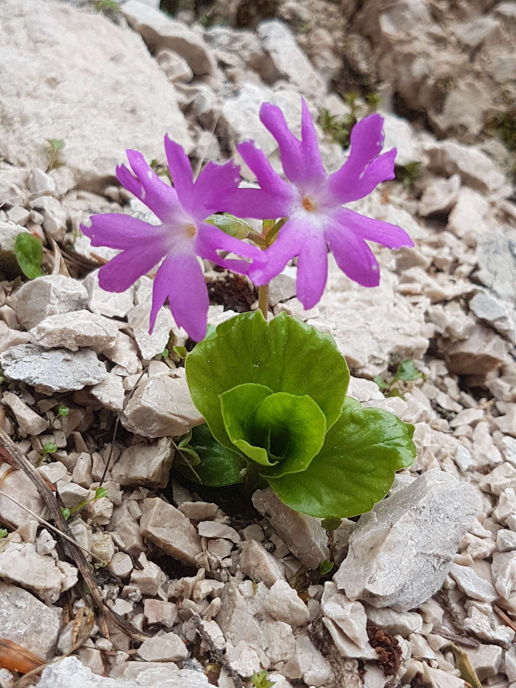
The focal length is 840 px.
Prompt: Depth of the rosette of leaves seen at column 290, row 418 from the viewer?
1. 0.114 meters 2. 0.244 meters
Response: 1

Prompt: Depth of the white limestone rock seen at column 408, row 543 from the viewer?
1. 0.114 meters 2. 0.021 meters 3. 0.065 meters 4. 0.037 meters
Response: 1

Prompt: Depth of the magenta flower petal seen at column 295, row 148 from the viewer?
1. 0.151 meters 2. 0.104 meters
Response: 2

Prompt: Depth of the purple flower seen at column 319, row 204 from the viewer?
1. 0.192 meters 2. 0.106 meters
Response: 2

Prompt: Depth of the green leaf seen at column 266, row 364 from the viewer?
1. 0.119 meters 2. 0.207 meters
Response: 1

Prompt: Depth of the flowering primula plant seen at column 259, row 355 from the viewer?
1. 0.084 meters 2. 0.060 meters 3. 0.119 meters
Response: 3

